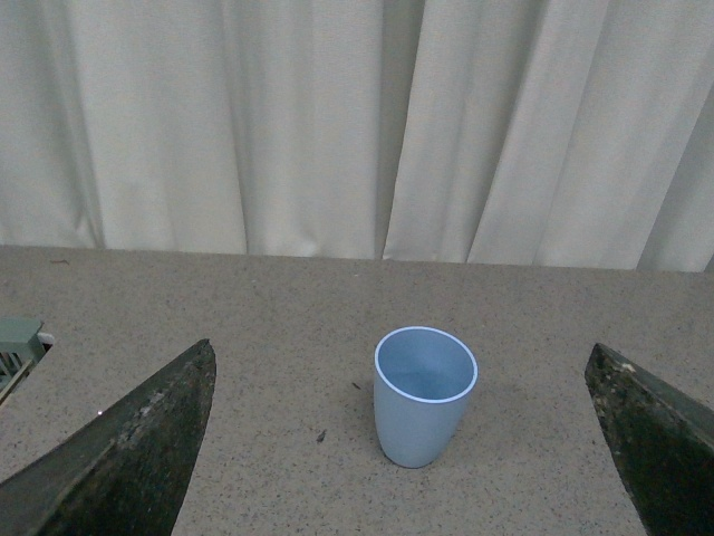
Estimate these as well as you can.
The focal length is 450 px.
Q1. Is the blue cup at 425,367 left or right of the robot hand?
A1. Looks like right.

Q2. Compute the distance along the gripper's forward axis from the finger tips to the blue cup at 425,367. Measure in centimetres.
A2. Roughly 22.3 centimetres.

